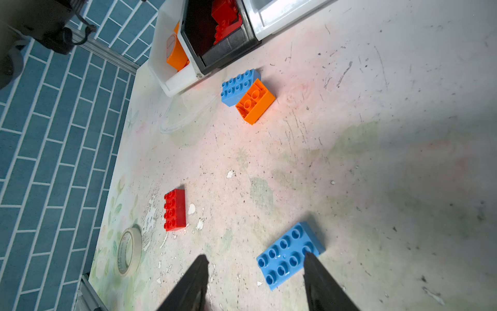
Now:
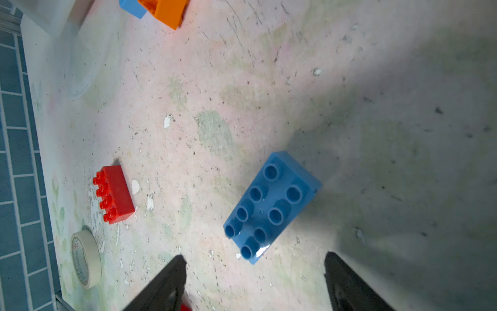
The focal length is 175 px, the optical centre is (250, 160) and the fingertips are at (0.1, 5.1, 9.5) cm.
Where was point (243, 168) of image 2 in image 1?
[276, 223]
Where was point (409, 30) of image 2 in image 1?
[384, 181]
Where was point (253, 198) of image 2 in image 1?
[281, 246]
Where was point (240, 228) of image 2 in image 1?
[268, 262]
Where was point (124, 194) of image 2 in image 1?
[182, 212]
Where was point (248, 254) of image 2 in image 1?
[270, 282]
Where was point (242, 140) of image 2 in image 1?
[279, 204]
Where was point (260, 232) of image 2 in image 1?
[281, 269]
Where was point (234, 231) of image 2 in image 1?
[264, 263]
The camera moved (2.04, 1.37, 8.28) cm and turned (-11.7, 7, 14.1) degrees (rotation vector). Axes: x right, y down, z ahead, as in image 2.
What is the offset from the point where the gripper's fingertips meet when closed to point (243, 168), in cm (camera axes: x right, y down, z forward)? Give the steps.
In image 1: (276, 223)
Lens distortion: small
With the camera's turn undone = (276, 223) rotated by (11.7, -7, -14.1) degrees = (263, 180)
Parallax in x = 263 - 243 = 20 px
Pixels from centre = 263 - 250 = 13 px
Depth = (focal length * move right - pixels from centre * move ahead) / parallax = (175 * 2.04 - 13 * 8.28) / 20 = (357 - 107.64) / 20 = 249.36 / 20 = 12.5 cm
Right of the camera = (x - centre x) * depth / focal length = (243 - 250) * 12.5 / 175 = -0.5 cm
Down from the camera = (y - centre y) * depth / focal length = (168 - 160) * 12.5 / 175 = 0.6 cm
Offset = (right, down, depth) - fingertips = (-0.5, 0.6, 12.5) - (0.1, 5.1, 9.5) = (-0.6, -4.5, 3.0) cm
Is that point where the fingertips would close? no
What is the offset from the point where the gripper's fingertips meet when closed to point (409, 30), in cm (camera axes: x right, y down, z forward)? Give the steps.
In image 1: (384, 181)
Lens distortion: small, but non-square pixels can throw off triangulation
Depth by eye ≈ 8.0 cm
Right of the camera ≈ 7.3 cm
Down from the camera ≈ -5.6 cm
Offset = (right, down, depth) - fingertips = (7.3, -5.6, 8.0) - (0.1, 5.1, 9.5) = (7.2, -10.7, -1.5) cm
Is that point where the fingertips would close? no
